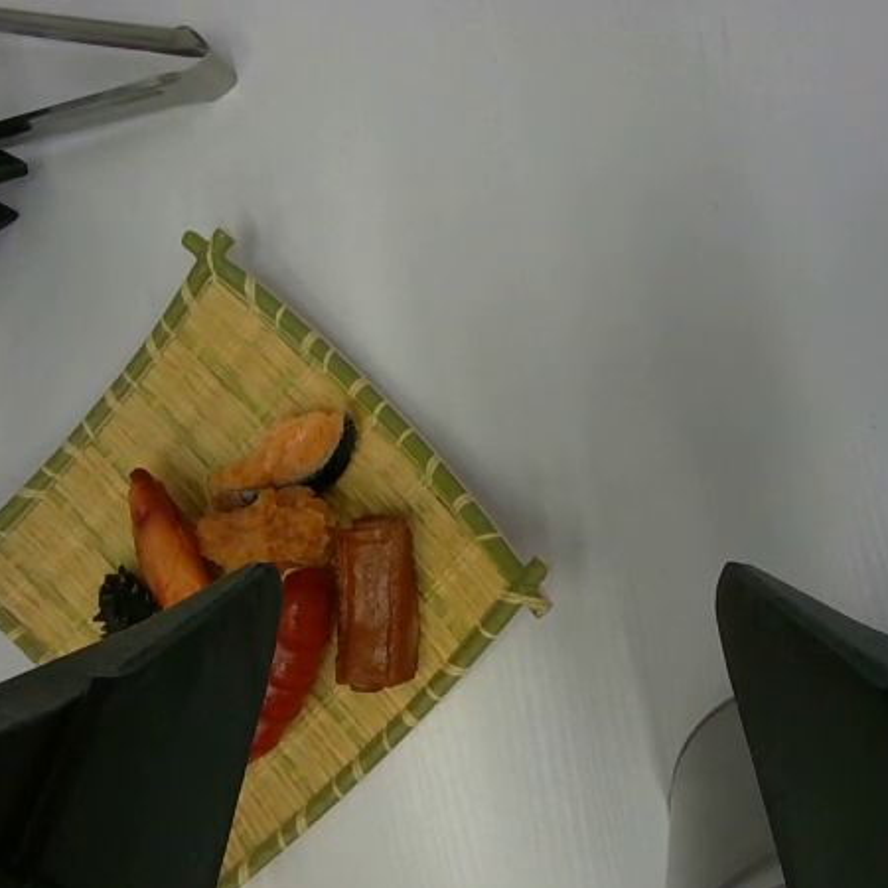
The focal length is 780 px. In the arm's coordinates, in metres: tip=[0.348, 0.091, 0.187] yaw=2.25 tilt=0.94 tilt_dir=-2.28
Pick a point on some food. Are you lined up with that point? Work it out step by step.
Food: pixel (375, 660)
Going straight down, the gripper lands at: (604, 550)
Offset right in the picture ≈ -0.093 m
Offset up in the picture ≈ -0.045 m
Picture right, in the arm's axes = (cos(yaw), sin(yaw)) = (cos(2.25), sin(2.25)) = (-0.628, 0.778)
Picture up, in the arm's axes = (-sin(yaw), cos(yaw)) = (-0.778, -0.628)
Move = offset right × picture right + offset up × picture up = -0.093 × (-0.628, 0.778) + (-0.045) × (-0.778, -0.628) = (0.093, -0.044) m
Target = tip + move = (0.348, 0.091) + (0.093, -0.044) = (0.441, 0.047) m
Length of the move = √(0.093² + (-0.044)²) = 0.103 m
Lined up (within 0.02 m)? 0.103 ≥ 0.02, so no
